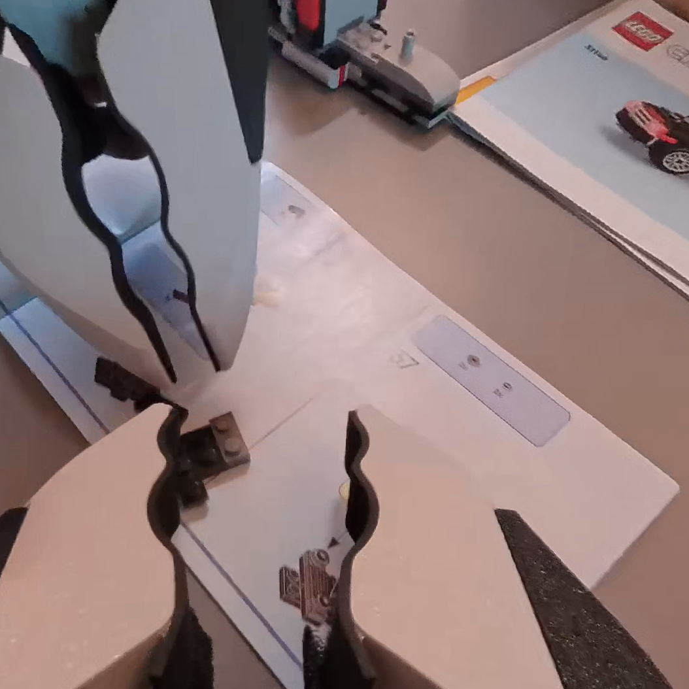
(1) I'm trying to figure out if the partly built truck at (350, 7) or pixel (45, 53) is closer to the camera. Which?
Solution: Pixel (45, 53)
(2) Say whether pixel (380, 151) is located less than 0.1 m from the camera that shot this. (yes/no)
Solution: No
(3) Estimate the depth separation of pixel (435, 334) relative to pixel (457, 495). I need it in m.
Solution: 0.098 m
(4) Determine whether pixel (398, 306) or pixel (595, 70) is closer to the camera.
Solution: Pixel (398, 306)
